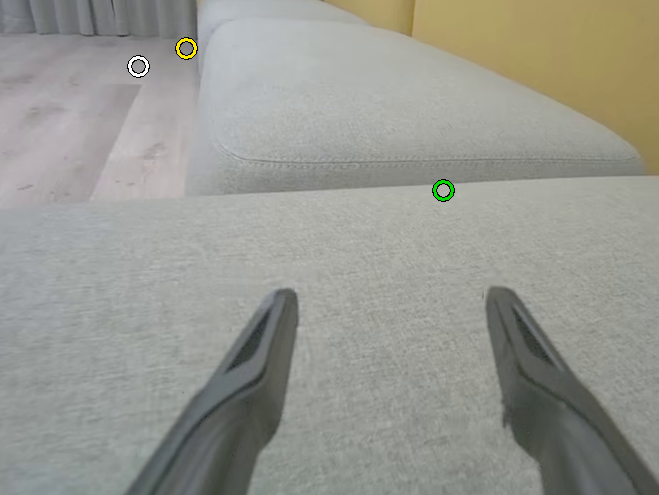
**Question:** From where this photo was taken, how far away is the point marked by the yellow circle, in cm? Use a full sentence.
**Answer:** From the lens, the point marked by the yellow circle is about 292cm away.

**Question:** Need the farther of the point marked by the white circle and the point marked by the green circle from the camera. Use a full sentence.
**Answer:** Of the pair the point marked by the white circle and the point marked by the green circle, the one farther out is the point marked by the white circle.

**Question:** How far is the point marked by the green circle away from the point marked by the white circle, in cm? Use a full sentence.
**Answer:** The Euclidean distance from the point marked by the green circle to the point marked by the white circle measures 246cm.

